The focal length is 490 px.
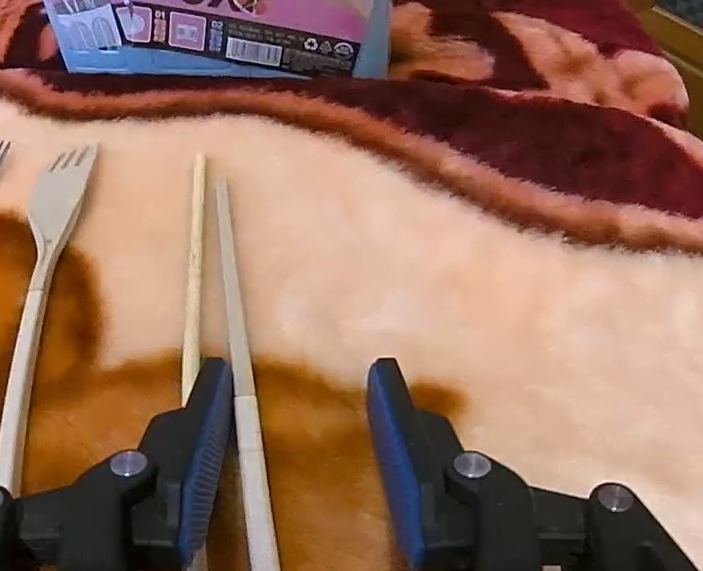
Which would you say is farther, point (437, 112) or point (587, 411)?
point (437, 112)

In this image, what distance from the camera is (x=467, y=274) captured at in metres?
0.151

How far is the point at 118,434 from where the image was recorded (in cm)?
11.7

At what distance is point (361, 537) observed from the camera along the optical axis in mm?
106

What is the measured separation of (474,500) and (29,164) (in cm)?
21.2

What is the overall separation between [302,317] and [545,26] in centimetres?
24.3

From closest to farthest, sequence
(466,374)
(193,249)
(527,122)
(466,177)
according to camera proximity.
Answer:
(466,374), (193,249), (466,177), (527,122)

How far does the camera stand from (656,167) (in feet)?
0.606

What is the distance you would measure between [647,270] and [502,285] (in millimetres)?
59

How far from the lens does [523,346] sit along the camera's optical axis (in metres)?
0.137

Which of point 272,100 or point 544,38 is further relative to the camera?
point 544,38

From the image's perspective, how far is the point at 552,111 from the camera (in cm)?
20.1

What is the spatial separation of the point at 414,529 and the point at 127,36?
24.1 centimetres

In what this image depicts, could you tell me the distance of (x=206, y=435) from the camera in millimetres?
90

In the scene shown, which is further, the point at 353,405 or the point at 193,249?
the point at 193,249

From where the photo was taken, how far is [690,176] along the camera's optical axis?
183mm

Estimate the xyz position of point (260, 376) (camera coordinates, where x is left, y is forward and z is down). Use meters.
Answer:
(0.024, 0.130, 0.025)

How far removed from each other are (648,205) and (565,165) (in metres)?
0.039

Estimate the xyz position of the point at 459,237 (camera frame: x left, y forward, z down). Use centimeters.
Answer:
(-3.6, 15.9, -1.5)

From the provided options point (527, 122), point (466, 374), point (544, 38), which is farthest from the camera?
point (544, 38)

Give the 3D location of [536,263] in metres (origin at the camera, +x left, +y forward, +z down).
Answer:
(-0.061, 0.154, -0.006)

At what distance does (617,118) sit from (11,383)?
0.265 m

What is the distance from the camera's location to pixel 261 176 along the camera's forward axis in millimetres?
174
